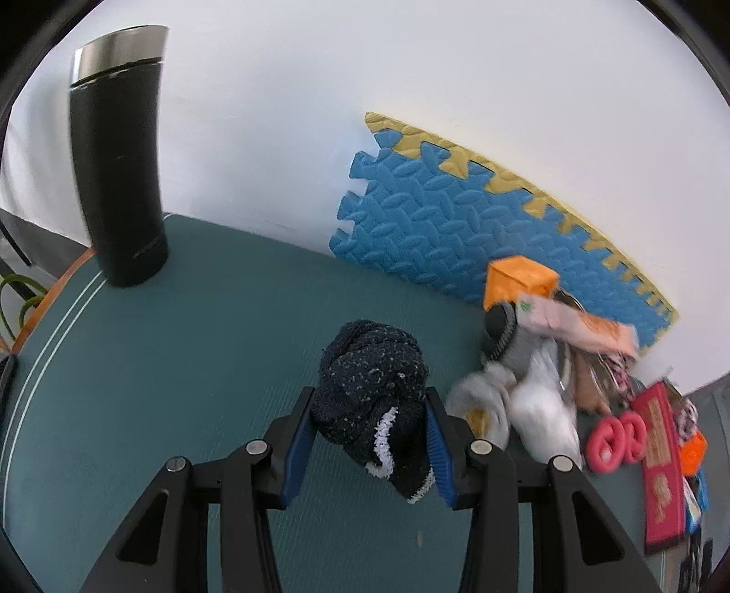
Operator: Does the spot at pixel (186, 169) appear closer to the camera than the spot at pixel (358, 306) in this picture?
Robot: nope
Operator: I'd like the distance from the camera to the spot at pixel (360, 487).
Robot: 13.0 centimeters
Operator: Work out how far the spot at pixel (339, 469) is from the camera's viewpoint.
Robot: 13.4 centimeters
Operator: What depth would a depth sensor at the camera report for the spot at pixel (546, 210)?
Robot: 22.6 centimeters
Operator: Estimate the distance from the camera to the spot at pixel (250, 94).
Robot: 19.4 centimeters
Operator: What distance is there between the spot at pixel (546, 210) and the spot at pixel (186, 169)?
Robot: 40.4 centimeters
